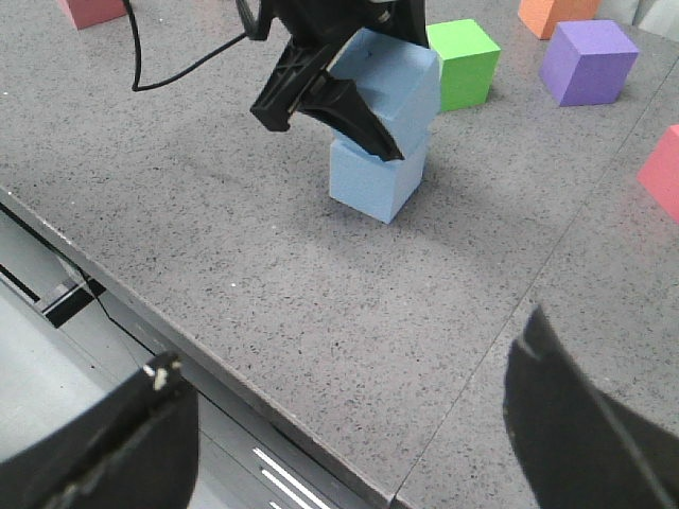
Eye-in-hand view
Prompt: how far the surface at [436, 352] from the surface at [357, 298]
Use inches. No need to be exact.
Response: 3 inches.

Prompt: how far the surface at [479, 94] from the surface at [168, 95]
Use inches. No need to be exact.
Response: 12 inches.

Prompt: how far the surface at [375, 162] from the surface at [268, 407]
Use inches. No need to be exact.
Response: 8 inches.

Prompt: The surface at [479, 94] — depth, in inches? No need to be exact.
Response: 21 inches.

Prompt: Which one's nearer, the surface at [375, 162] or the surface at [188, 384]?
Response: The surface at [188, 384].

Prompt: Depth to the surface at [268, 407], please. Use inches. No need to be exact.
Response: 14 inches.

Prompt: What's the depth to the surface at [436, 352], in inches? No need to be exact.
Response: 14 inches.

